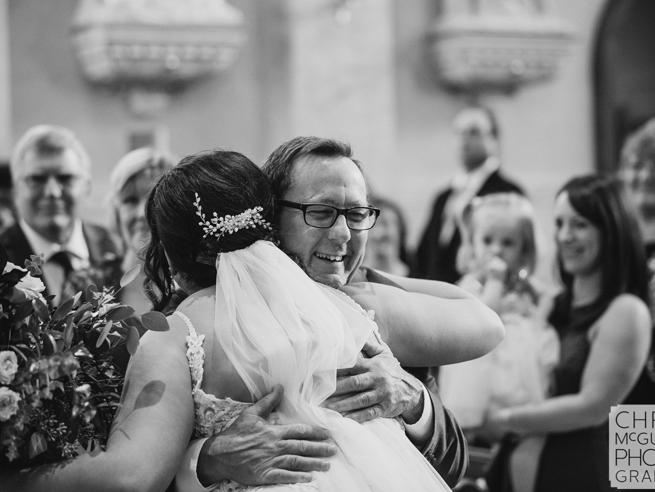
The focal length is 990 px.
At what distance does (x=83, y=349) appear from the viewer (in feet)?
6.82

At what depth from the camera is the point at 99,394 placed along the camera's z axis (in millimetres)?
2201

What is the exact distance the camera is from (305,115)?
732cm

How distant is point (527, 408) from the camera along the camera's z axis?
141 inches

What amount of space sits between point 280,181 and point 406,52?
5949 mm

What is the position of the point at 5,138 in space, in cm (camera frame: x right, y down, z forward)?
(-222, -74, 684)

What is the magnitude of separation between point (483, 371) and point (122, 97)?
444 centimetres

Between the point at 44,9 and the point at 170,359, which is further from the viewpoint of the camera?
the point at 44,9

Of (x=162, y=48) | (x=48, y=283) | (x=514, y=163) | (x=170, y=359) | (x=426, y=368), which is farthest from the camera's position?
(x=514, y=163)

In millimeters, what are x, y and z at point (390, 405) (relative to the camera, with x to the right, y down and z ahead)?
(138, 350, 2182)

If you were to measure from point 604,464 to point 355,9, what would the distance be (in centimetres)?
478

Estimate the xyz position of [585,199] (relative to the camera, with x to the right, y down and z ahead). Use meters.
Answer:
(0.96, -0.17, 3.70)

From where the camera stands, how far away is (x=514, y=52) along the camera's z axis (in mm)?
7964

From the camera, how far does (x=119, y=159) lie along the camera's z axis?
7.29 meters

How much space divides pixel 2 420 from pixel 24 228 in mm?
2202

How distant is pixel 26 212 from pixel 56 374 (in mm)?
2232

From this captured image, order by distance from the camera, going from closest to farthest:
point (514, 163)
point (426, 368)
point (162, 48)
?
point (426, 368)
point (162, 48)
point (514, 163)

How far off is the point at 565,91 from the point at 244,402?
6.96m

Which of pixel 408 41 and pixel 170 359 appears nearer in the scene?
pixel 170 359

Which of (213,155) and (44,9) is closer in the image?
(213,155)

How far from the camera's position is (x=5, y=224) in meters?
5.25

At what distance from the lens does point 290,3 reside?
7422 mm

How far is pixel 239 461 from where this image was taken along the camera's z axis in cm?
203
